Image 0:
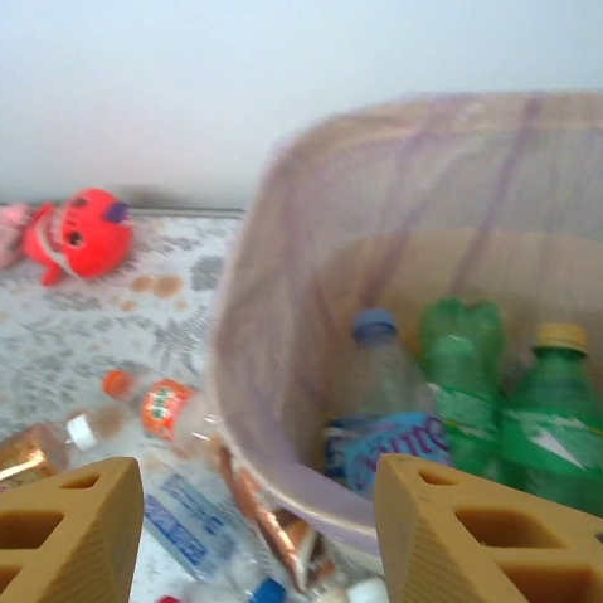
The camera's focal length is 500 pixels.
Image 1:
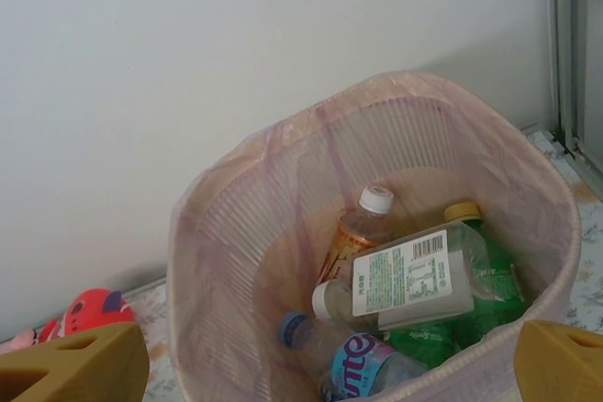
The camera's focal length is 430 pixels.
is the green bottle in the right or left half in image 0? right
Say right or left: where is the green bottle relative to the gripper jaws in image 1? right
